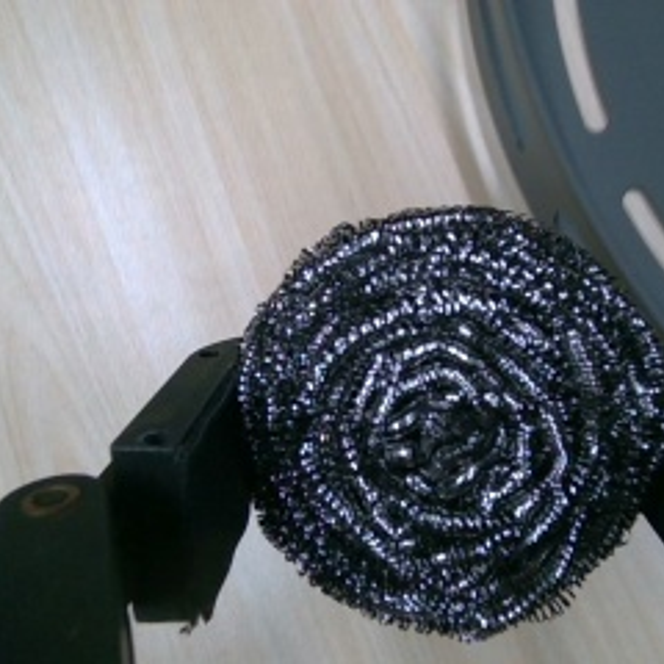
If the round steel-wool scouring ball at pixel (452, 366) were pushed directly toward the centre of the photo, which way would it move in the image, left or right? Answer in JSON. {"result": "left"}
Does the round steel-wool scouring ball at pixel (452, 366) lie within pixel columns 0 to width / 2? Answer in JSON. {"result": "no"}
